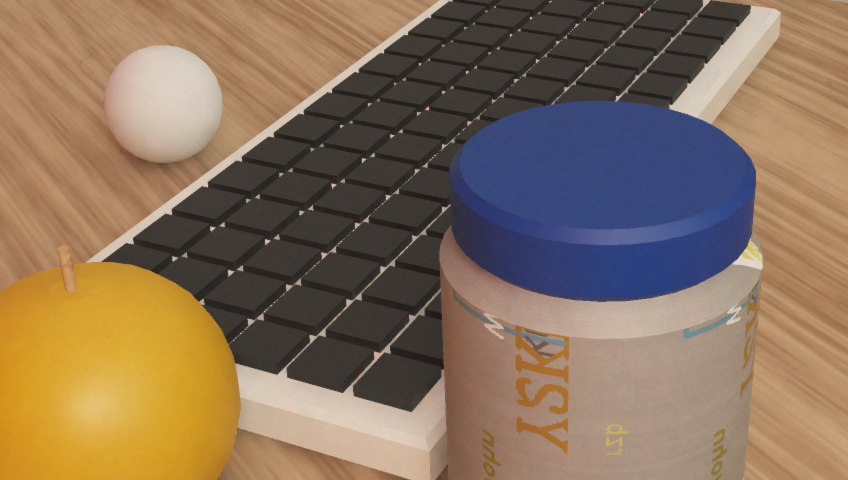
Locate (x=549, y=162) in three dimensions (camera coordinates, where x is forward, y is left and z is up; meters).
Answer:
(0.280, -0.024, 0.015)

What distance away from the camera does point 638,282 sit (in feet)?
0.854

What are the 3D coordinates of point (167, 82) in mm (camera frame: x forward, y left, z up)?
(479, 84, 52)

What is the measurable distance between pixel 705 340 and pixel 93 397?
0.123 metres

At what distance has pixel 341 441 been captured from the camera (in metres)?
0.352

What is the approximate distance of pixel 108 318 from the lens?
30.7 centimetres

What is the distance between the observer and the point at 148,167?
501 millimetres

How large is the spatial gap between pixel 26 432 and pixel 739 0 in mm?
408

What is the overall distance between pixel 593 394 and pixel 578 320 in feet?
0.049

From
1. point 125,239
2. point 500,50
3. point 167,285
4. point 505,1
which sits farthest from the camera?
point 505,1

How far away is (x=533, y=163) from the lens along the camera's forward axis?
28.0cm

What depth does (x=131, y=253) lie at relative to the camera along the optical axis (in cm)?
41.6

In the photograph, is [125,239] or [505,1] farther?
[505,1]

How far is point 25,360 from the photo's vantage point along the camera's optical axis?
30.1cm

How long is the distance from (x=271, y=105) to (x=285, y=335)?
18.3 centimetres

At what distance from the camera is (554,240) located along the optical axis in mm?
258

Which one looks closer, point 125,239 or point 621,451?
point 621,451

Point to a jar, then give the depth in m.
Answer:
[599,297], 0.262 m
